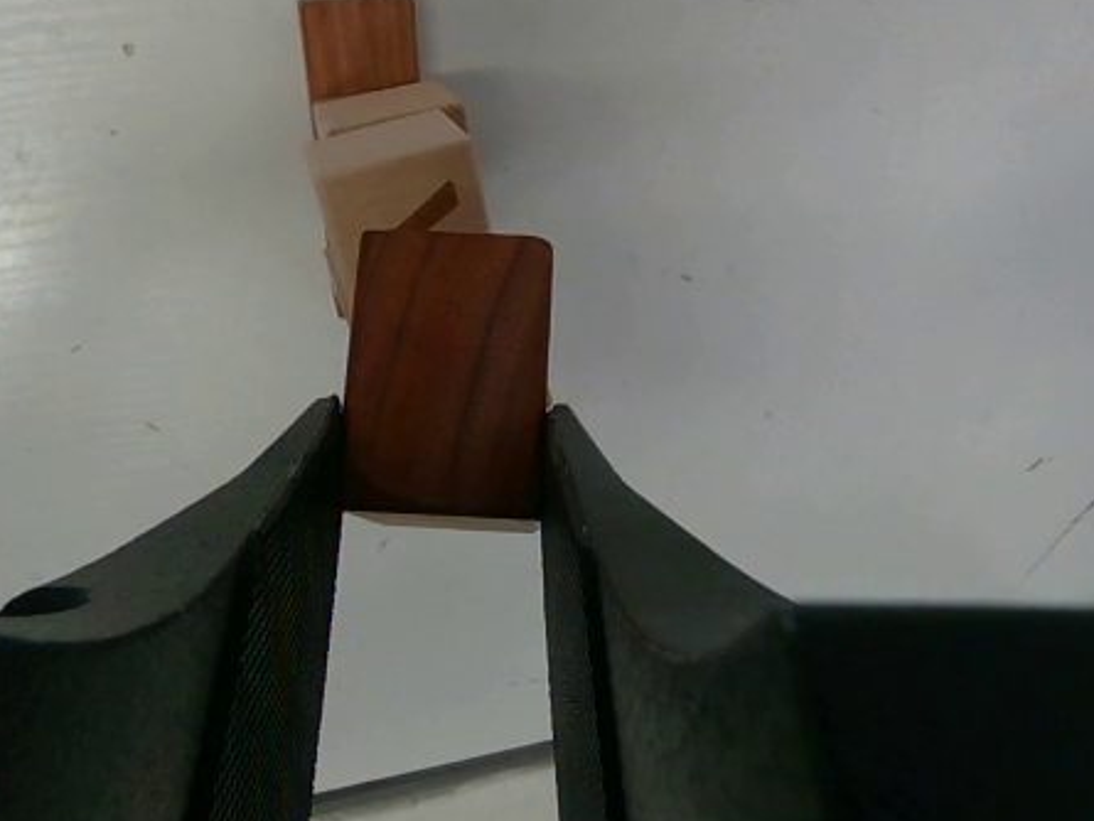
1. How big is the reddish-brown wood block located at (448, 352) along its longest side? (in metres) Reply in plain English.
Somewhere around 0.042 metres.
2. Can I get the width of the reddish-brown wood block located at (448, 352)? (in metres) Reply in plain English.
Somewhere near 0.030 metres.
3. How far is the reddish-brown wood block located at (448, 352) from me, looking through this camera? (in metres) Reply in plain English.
0.145 metres.
